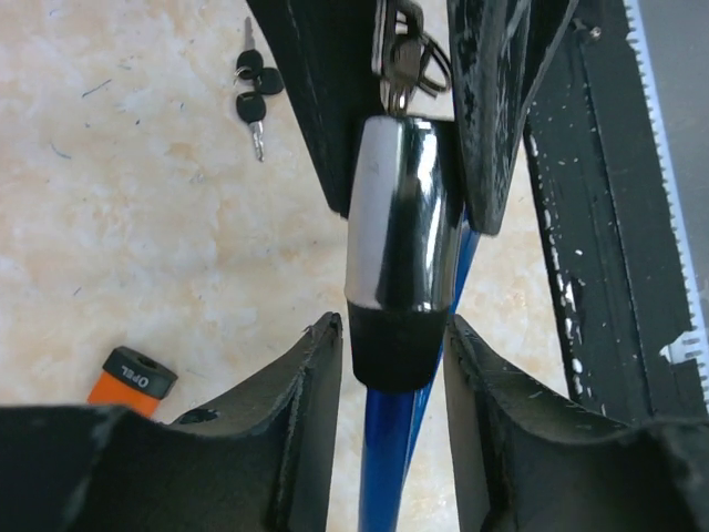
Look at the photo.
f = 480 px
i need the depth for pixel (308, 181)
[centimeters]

38 centimeters

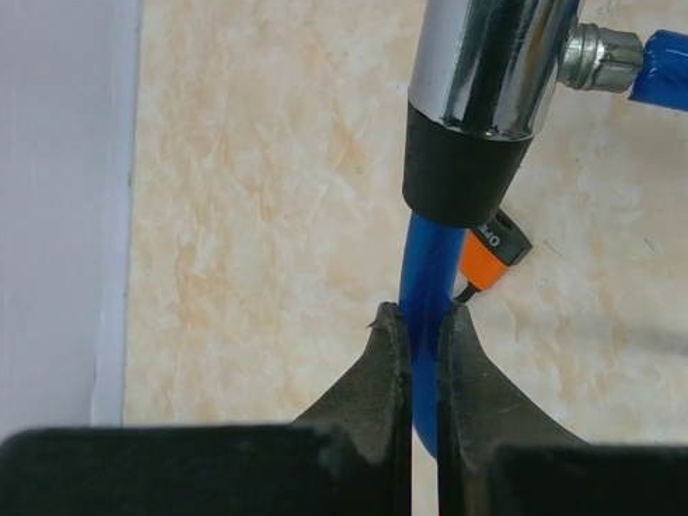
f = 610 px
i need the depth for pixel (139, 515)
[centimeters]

3 centimeters

